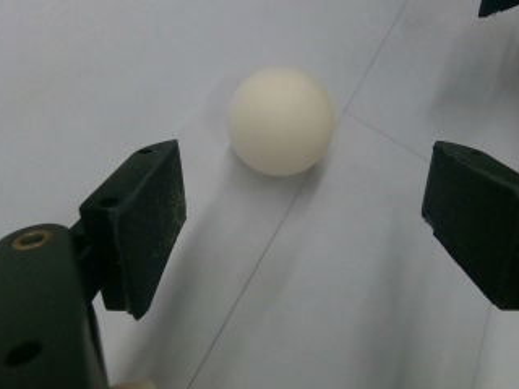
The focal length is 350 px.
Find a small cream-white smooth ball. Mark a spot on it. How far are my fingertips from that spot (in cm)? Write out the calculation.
Where the fingertips would meet: pixel (297, 179), depth ≈ 10.8 cm
Small cream-white smooth ball: pixel (281, 107), depth ≈ 11.8 cm
Forward = object depth - fingertip depth = 11.8 - 10.8 = 1.0 cm
Right of the fingertips ≈ -0.5 cm
Down from the fingertips ≈ -2.4 cm
Distance = sqrt(forward^2 + right^2 + down^2) = sqrt(1.0^2 + (-0.5)^2 + (-2.4)^2) = 2.6 cm
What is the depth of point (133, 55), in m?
0.156
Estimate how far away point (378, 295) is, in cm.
13.7
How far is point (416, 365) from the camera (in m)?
0.129
